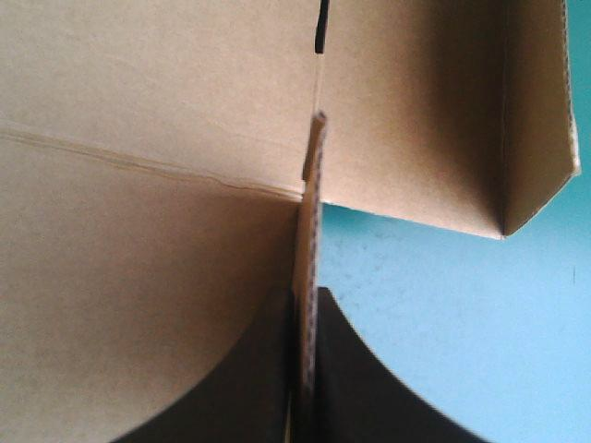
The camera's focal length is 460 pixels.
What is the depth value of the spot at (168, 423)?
0.063 m

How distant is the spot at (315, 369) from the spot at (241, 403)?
0.017 m

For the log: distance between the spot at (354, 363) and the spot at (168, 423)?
0.034 m

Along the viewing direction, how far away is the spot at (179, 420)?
0.063 m

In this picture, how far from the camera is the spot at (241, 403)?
0.069 m

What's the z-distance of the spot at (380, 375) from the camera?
0.079 m

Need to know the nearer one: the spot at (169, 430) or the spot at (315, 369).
The spot at (169, 430)

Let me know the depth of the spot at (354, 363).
0.083 m

